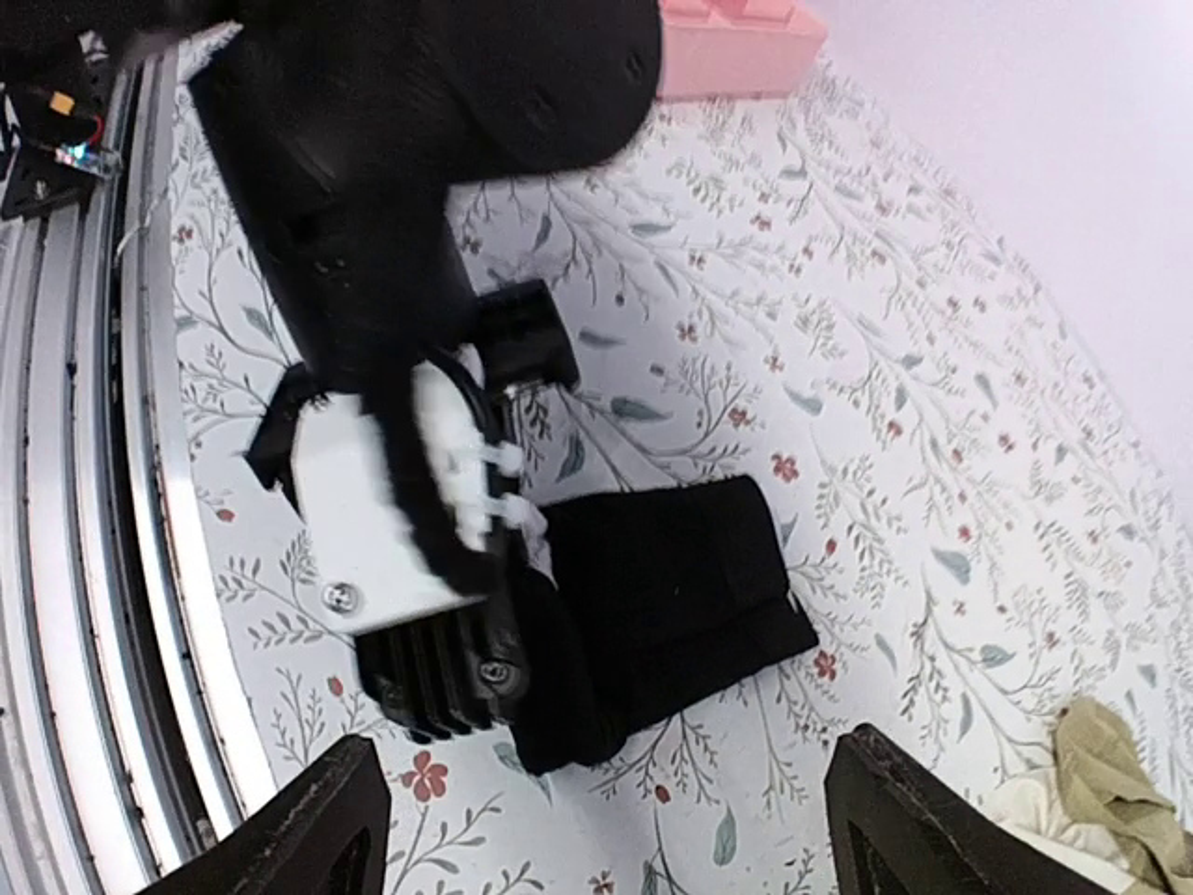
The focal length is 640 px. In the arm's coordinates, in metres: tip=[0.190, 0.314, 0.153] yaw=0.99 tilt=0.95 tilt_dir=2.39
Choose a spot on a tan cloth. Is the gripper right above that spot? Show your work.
Tan cloth: pixel (1104, 744)
Where the gripper would land: (526, 762)
Error right in the picture ≈ 0.345 m
Error up in the picture ≈ -0.037 m (measured in the arm's xy plane; from this camera angle, the point appears above the landing spot)
Picture right, in the arm's axes = (cos(yaw), sin(yaw)) = (cos(0.99), sin(0.99)) = (0.549, 0.836)
Picture up, in the arm's axes = (-sin(yaw), cos(yaw)) = (-0.836, 0.549)
Move = error right × picture right + error up × picture up = 0.345 × (0.549, 0.836) + (-0.037) × (-0.836, 0.549) = (0.220, 0.268) m
Goal = tip + move = (0.190, 0.314) + (0.220, 0.268) = (0.410, 0.582) m
Length of the move = √(0.220² + 0.268²) = 0.347 m
Lined up (within 0.02 m)? 0.347 ≥ 0.02, so no
